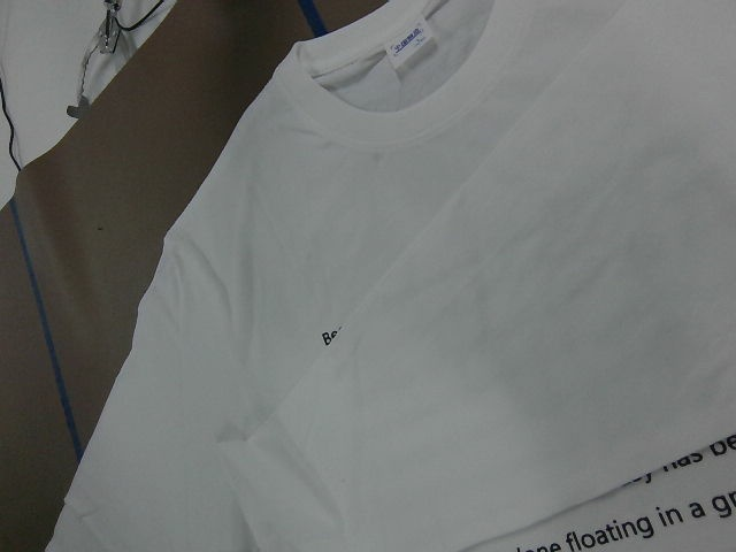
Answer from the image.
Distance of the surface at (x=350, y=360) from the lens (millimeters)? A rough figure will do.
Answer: 349
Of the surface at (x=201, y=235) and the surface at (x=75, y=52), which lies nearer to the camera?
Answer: surface at (x=201, y=235)
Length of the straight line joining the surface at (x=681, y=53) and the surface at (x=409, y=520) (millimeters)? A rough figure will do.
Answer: 293
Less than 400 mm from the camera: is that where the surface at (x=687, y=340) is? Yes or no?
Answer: yes
